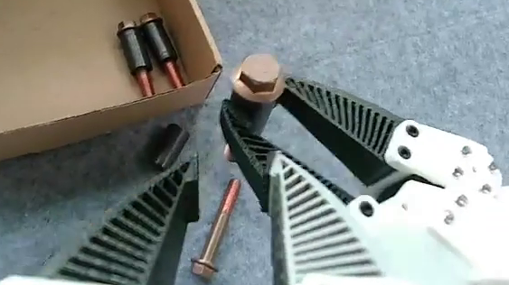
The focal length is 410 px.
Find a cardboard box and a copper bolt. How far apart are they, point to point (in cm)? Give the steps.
Cardboard box: at (30, 75), depth ~ 29.8 cm
Copper bolt: at (202, 267), depth ~ 27.3 cm
Gap in the image plane ~ 18.0 cm
Depth gap = 29.8 - 27.3 = 2.5 cm
Straight-line distance = sqrt(gap in the image plane**2 + depth gap**2) = sqrt(18.0**2 + 2.5**2) = 18.2 cm
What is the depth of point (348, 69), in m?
0.378
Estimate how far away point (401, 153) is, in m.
0.176
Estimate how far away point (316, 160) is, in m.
0.336
